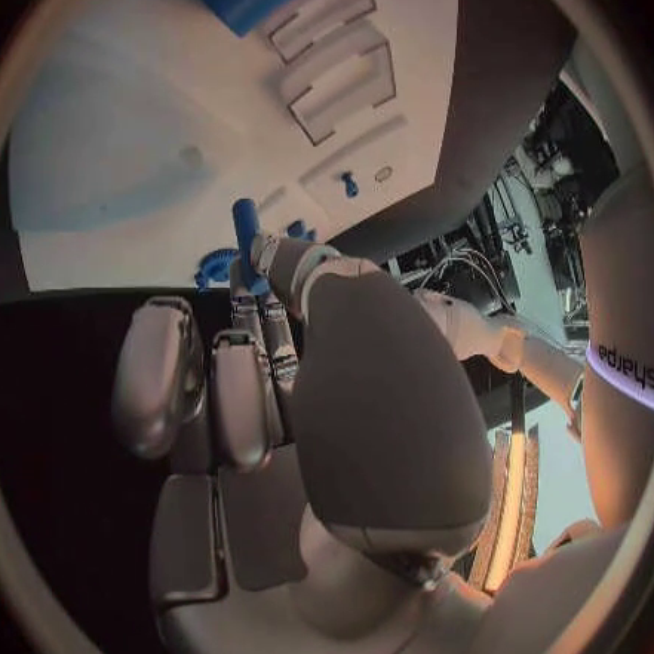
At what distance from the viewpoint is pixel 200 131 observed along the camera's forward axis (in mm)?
88

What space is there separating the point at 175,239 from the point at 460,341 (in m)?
0.52

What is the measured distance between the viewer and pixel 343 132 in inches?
5.50

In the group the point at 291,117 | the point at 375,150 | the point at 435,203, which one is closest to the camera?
the point at 291,117

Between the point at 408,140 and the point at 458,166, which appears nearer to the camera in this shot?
the point at 408,140

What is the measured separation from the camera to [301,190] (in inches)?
7.57

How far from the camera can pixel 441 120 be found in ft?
0.48

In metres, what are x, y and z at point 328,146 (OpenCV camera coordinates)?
(0.002, -0.128, 0.150)

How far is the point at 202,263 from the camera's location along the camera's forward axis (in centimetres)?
22.7

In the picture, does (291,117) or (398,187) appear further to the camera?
(398,187)

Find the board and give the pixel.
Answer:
(103, 163)

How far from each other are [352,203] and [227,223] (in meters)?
0.16

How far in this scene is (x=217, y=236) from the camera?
20.0 centimetres

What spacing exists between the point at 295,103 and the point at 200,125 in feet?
0.20

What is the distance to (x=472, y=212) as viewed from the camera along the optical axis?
48.2 cm

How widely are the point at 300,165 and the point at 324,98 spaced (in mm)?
67

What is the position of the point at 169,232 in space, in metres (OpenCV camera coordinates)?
(-0.154, -0.075, 0.151)

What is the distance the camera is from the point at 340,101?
10.3 cm
